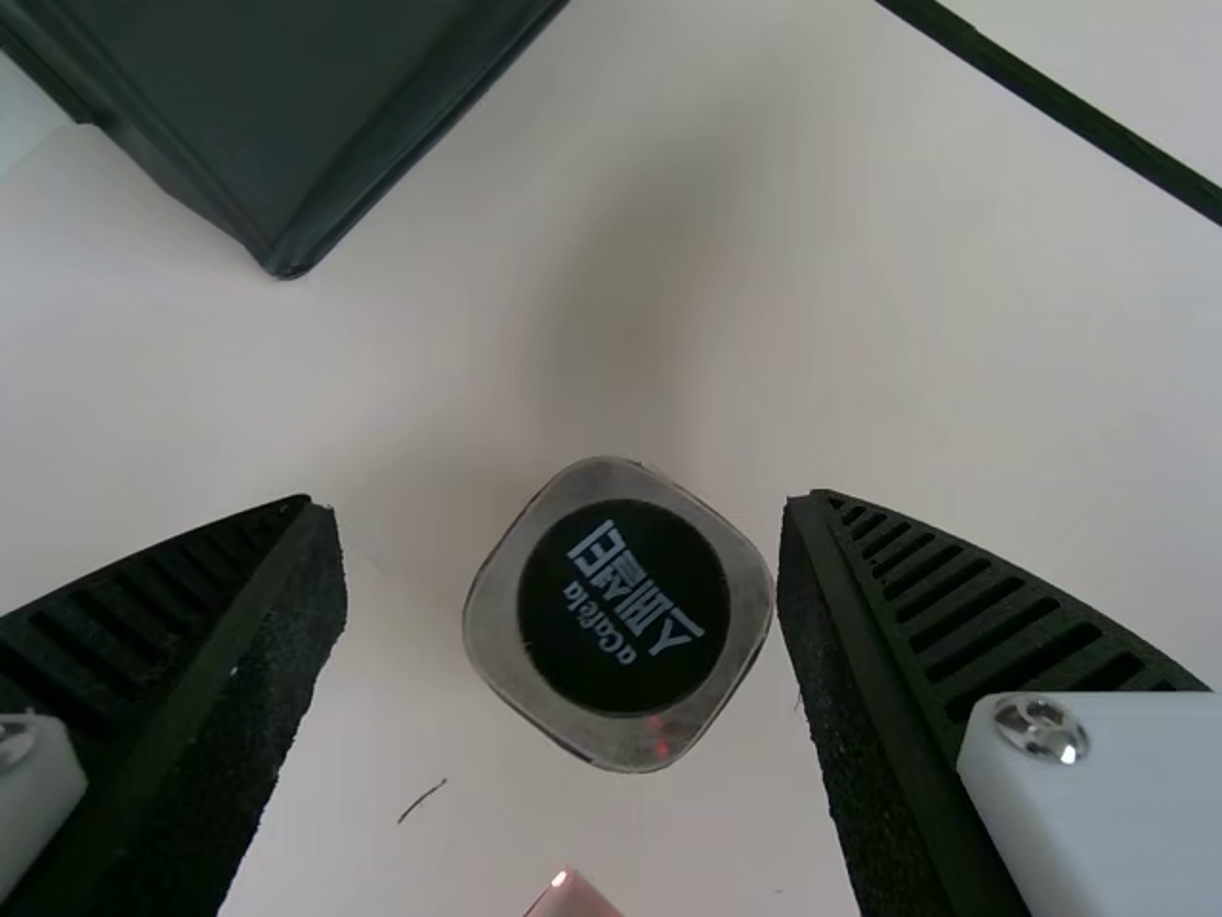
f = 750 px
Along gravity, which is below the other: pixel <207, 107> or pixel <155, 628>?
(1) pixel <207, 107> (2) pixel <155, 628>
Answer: 1
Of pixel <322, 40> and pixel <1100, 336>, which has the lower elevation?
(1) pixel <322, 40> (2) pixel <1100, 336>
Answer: 2
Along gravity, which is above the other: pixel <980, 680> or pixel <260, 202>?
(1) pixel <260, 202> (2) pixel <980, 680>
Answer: 2
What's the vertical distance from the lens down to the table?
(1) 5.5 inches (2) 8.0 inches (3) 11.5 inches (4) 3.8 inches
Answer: 3
